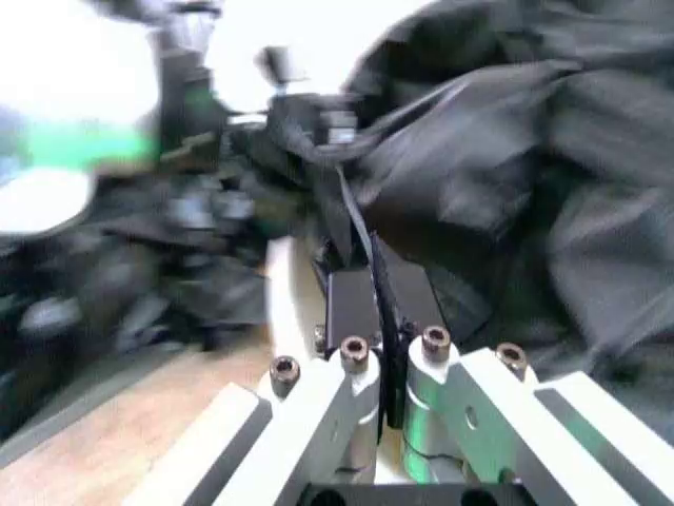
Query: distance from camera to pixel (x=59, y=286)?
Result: 58.2 cm
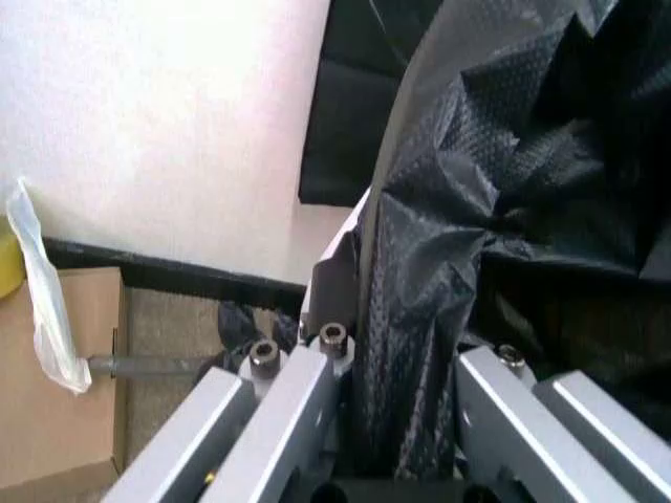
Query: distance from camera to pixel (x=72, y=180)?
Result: 38.0 cm
